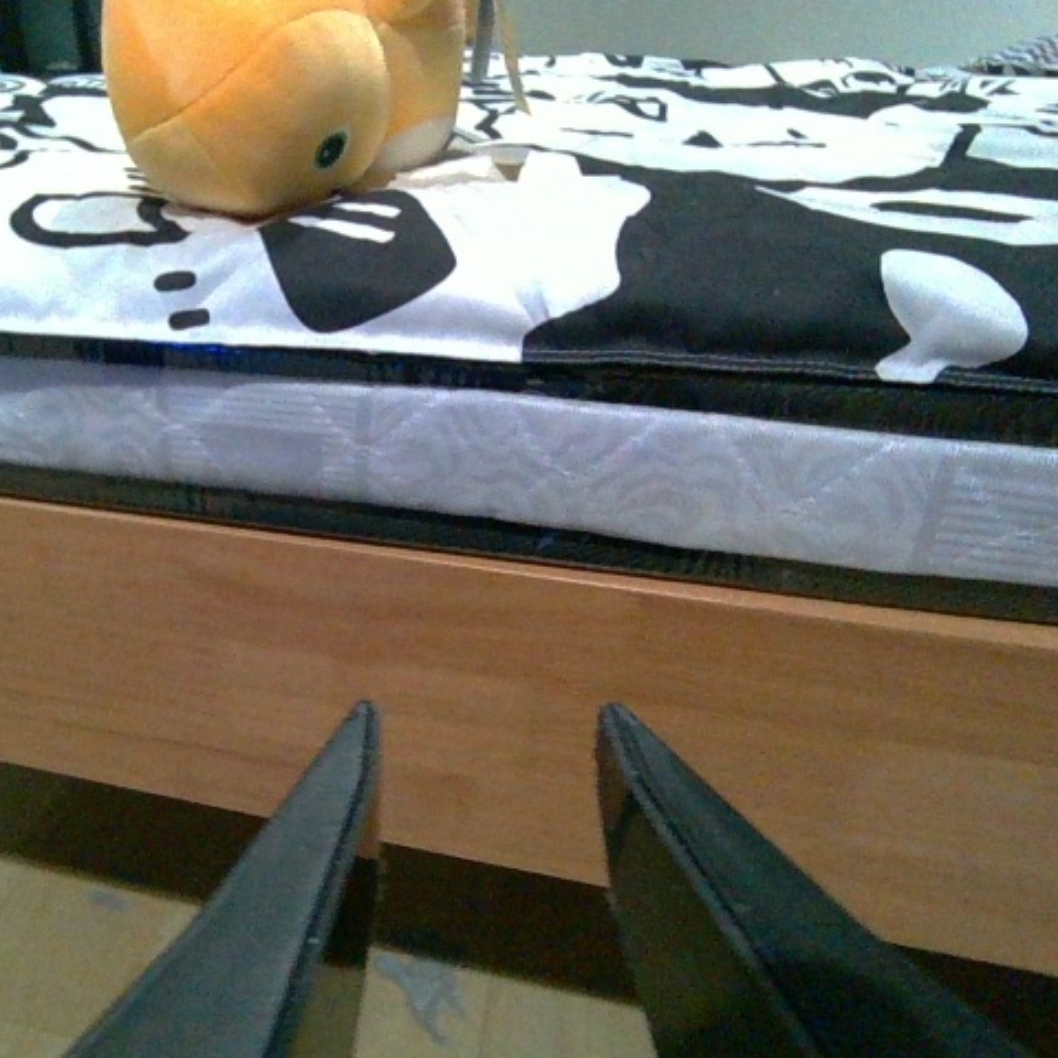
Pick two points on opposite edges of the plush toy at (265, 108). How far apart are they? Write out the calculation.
Actual size ≈ 14.9 cm
Edges: (113, 108), (455, 108)
Size in pixels = 455 - 113 = 342 px
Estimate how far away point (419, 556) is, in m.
0.34
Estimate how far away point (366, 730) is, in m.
0.09
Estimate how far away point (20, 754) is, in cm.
46.0
